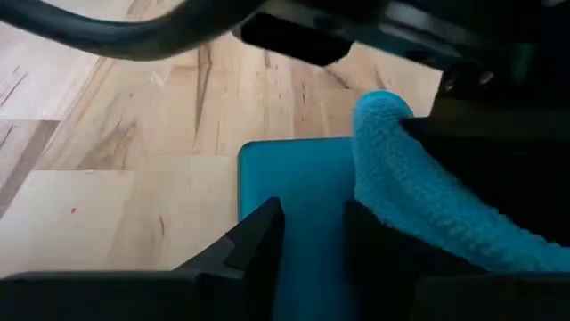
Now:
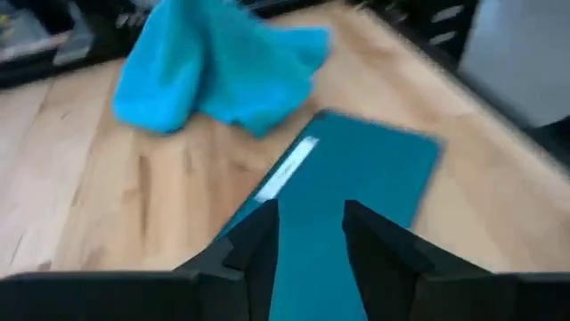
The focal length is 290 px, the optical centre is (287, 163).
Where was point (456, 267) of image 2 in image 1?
on the gripper
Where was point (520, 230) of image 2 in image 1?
out of view
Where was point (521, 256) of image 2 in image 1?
out of view
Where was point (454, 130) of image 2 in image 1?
out of view
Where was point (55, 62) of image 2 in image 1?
out of view
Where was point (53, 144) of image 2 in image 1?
out of view
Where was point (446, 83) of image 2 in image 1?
out of view
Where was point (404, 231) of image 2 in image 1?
on the gripper
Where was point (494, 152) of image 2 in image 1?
out of view
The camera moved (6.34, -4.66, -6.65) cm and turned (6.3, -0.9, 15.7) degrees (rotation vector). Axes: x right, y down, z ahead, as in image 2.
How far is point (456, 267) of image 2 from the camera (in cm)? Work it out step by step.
In image 1: it moves with the camera, so can't triangulate
Depth by eye ≈ 5.9 cm
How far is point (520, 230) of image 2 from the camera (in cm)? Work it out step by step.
In image 1: out of view, so can't triangulate
Depth by eye ≈ 18.1 cm
